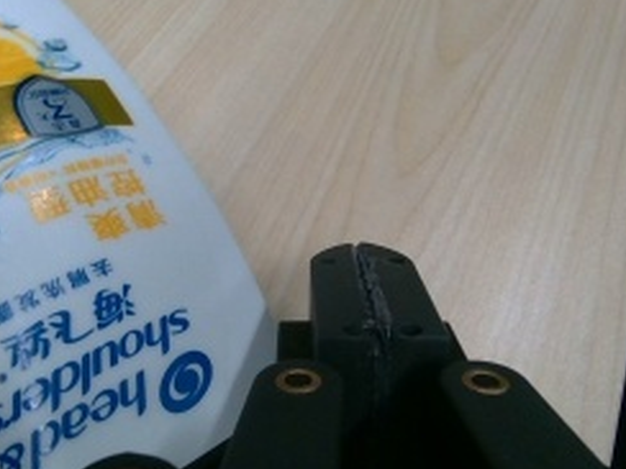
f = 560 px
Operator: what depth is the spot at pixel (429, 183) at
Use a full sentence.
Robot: The spot at pixel (429, 183) is at a depth of 14.9cm.
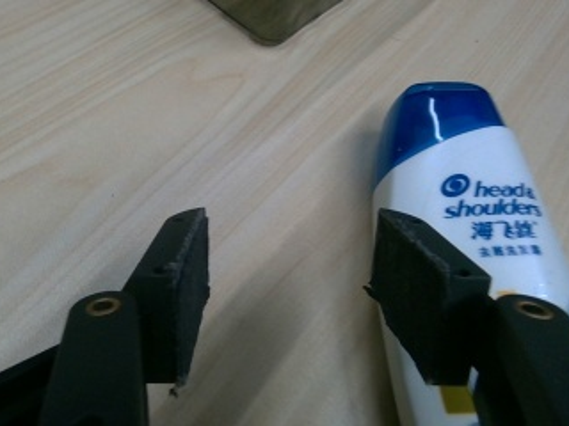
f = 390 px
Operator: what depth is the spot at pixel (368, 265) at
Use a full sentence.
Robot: The spot at pixel (368, 265) is at a depth of 14.7cm.
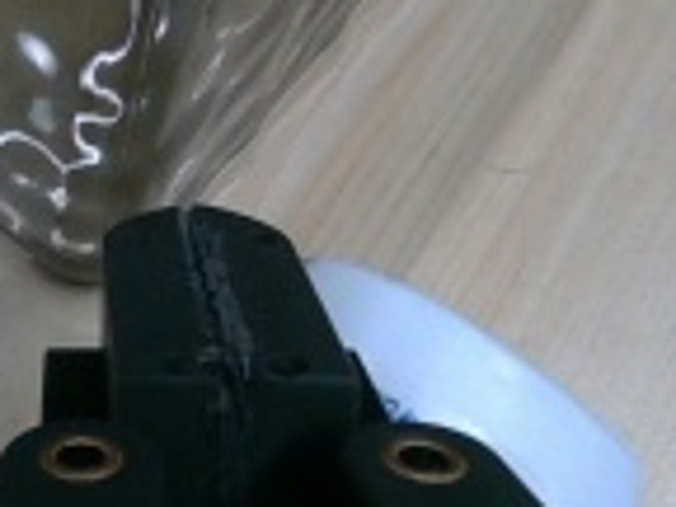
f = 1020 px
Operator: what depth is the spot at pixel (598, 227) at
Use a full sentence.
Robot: The spot at pixel (598, 227) is at a depth of 17.9cm.
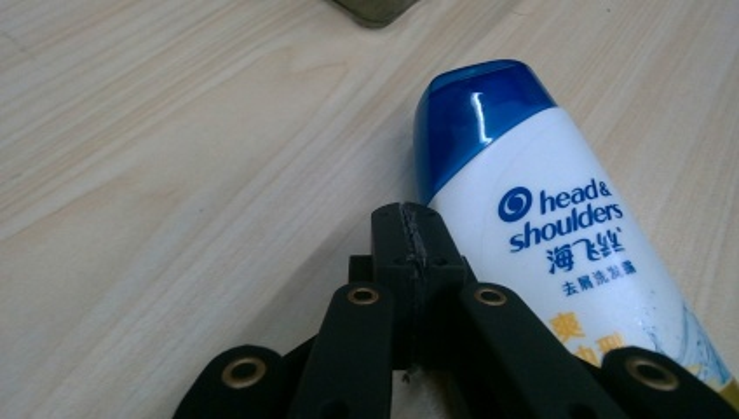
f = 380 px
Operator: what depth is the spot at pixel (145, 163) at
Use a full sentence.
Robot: The spot at pixel (145, 163) is at a depth of 12.4cm.
